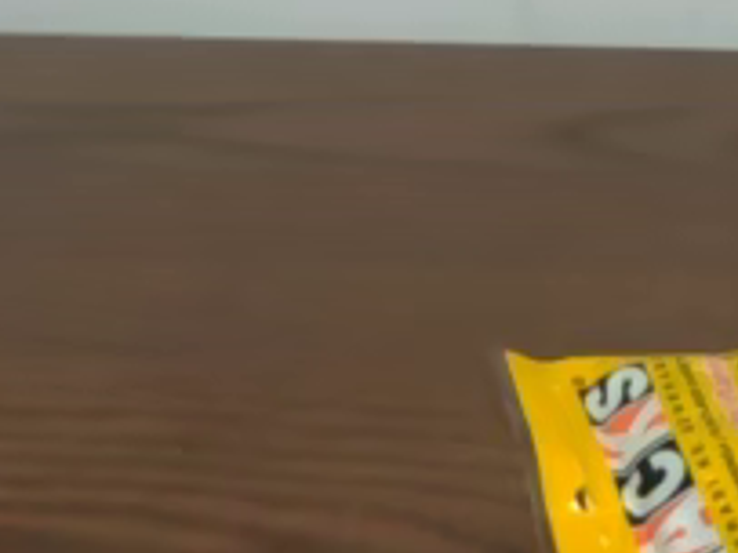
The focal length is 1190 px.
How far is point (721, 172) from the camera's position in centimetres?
48.6

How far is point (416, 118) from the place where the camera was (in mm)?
554

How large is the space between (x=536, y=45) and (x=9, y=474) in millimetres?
351

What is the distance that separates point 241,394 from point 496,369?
8.1cm

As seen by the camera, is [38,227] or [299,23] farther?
[299,23]

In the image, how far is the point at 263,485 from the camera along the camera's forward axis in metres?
0.361

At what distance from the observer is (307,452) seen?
0.371 meters

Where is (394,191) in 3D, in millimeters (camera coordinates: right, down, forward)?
(12, -35, 499)

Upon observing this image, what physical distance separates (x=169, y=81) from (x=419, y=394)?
11.15 inches

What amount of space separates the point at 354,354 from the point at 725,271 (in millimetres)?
138

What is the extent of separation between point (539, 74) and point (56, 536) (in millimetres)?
334

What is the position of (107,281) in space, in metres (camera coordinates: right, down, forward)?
(-0.090, 0.001, 0.461)

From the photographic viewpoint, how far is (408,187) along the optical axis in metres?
0.501

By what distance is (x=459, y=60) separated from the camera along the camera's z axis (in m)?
0.608

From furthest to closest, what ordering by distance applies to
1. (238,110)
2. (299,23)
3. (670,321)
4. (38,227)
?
(299,23)
(238,110)
(38,227)
(670,321)

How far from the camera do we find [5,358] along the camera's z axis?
1.406 ft

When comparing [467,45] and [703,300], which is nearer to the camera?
[703,300]

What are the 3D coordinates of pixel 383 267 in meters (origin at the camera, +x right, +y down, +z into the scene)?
(0.007, -0.004, 0.452)

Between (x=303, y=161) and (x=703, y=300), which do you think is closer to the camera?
(x=703, y=300)

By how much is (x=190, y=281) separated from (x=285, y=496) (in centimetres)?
12.4

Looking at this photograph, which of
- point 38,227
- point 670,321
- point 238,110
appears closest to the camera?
point 670,321

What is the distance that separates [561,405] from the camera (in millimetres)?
333

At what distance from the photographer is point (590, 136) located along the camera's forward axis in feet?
1.724
